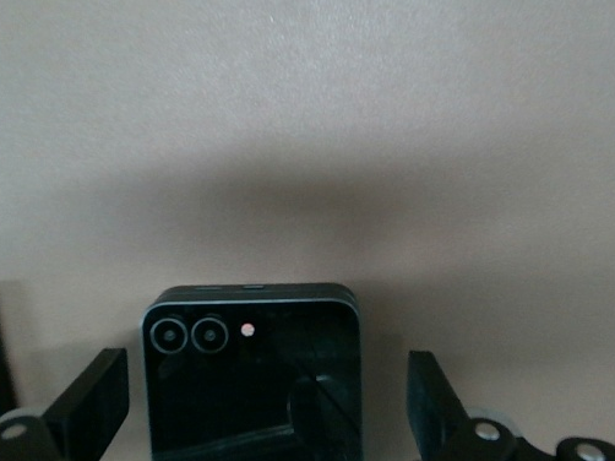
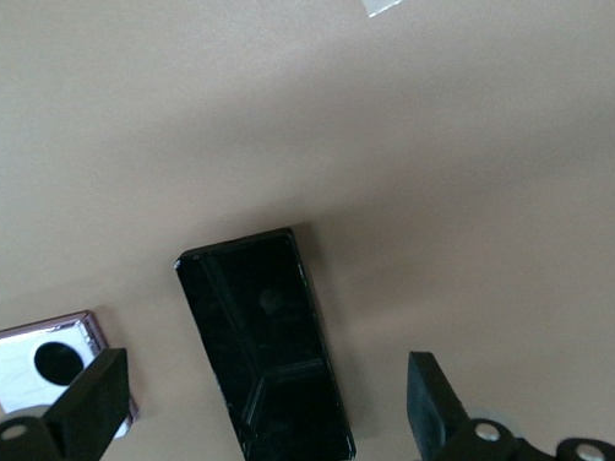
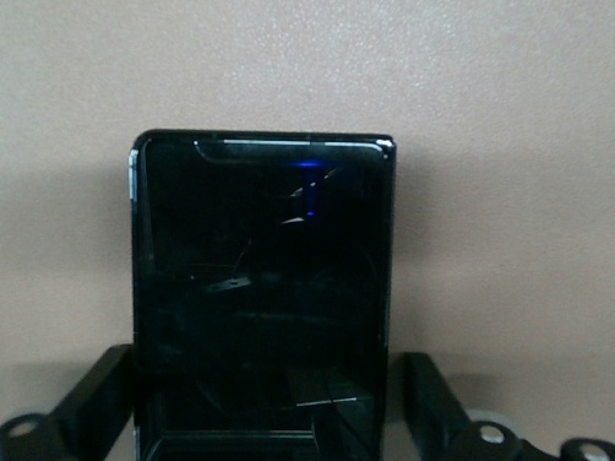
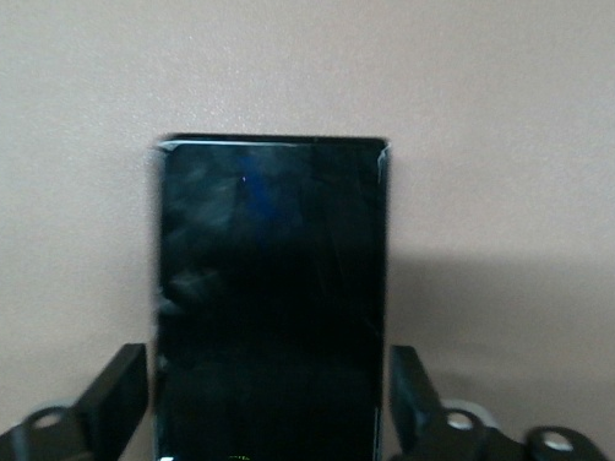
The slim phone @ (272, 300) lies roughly 34 mm from the fingertips.
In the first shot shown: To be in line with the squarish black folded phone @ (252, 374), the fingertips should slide 4 mm left.
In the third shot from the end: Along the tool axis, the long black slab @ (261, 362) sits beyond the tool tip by 117 mm.
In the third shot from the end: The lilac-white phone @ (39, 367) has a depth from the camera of 289 mm.
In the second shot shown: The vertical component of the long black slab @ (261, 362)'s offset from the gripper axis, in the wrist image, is 57 mm down.
